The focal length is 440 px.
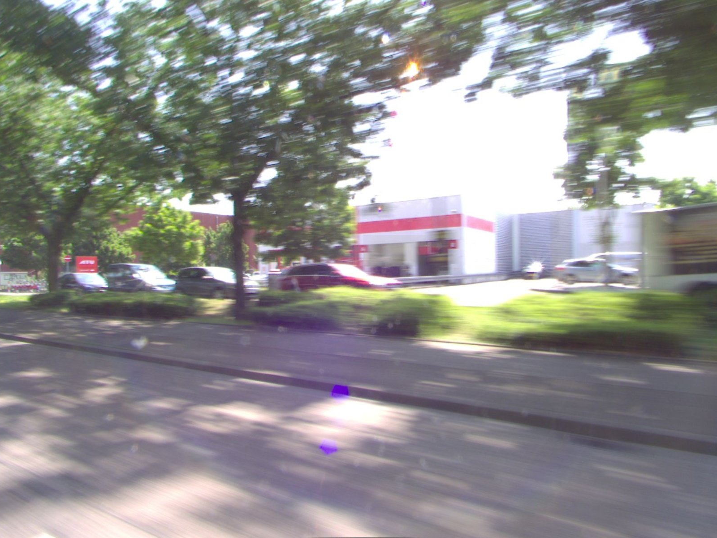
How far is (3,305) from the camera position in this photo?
1912cm

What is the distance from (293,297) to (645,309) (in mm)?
9270

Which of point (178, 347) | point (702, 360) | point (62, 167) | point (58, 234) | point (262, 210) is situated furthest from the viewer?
point (58, 234)

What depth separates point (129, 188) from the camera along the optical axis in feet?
65.7

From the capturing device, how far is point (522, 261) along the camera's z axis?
163 ft

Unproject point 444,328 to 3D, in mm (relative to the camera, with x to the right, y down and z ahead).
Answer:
(1765, 1171, 8975)

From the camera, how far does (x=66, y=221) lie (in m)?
17.6

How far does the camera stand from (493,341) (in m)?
7.82

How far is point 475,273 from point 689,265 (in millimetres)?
28770

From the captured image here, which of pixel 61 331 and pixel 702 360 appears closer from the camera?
pixel 702 360

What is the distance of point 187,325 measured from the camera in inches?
454

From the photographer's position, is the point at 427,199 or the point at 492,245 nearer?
the point at 427,199

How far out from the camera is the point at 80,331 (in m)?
11.2

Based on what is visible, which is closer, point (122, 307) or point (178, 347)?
point (178, 347)

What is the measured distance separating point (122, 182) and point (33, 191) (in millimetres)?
3131

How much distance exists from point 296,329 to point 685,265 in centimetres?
876

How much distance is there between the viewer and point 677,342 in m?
6.37

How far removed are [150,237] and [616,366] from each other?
3383cm

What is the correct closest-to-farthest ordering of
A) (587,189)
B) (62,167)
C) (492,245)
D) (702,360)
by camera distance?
(702,360)
(62,167)
(587,189)
(492,245)

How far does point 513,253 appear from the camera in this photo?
163 feet

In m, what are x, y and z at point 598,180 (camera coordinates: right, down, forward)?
(11.16, -3.93, 20.53)

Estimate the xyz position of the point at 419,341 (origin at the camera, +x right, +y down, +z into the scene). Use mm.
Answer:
(1167, 1333, 8385)

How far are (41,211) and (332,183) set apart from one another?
13816 millimetres
